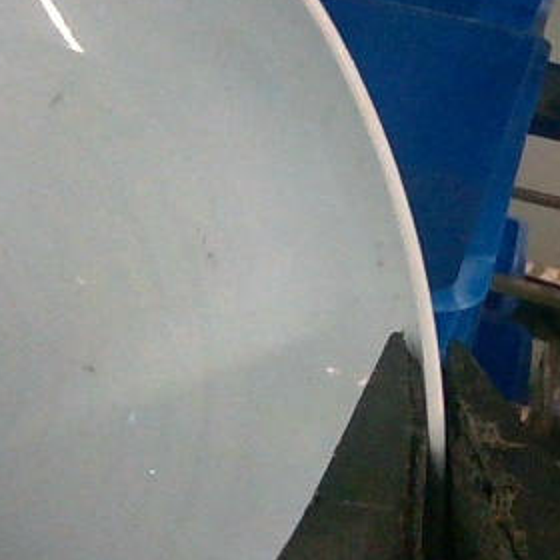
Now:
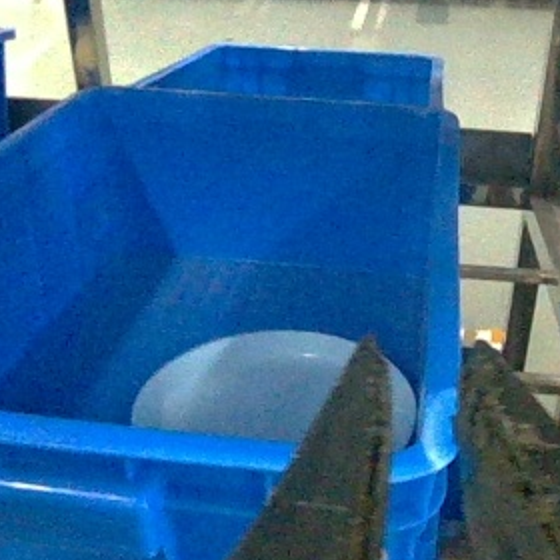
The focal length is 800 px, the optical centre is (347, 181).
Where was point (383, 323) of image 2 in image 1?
[450, 224]
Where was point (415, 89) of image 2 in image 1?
[523, 18]
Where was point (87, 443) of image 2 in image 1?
hidden
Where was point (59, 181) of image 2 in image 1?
hidden
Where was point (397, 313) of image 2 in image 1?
[464, 217]
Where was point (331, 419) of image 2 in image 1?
on the gripper
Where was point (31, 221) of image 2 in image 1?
hidden
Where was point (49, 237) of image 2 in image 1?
hidden
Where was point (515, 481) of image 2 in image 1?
on the gripper
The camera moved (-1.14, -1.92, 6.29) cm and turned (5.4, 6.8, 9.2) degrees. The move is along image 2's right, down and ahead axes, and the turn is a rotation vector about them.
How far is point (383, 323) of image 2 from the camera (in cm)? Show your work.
Same point in image 1: (450, 224)
Lens distortion: small
With the camera's turn undone = (450, 224) rotated by (-5.4, -6.8, -9.2) degrees = (367, 290)
Parallax in y = 290 - 323 = -33 px
Pixels from centre = 290 - 181 = 109 px
Depth = (focal length · move down - pixels from centre · move ahead) / parallax = (800 · (-1.92) - 109 · 6.29) / (-33) = (-1536 - 685.61) / (-33) = -2221.61 / (-33) = 67.3 cm
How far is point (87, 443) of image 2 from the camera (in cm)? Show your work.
Same point in image 1: hidden, so can't triangulate
Depth by eye ≈ 28.4 cm
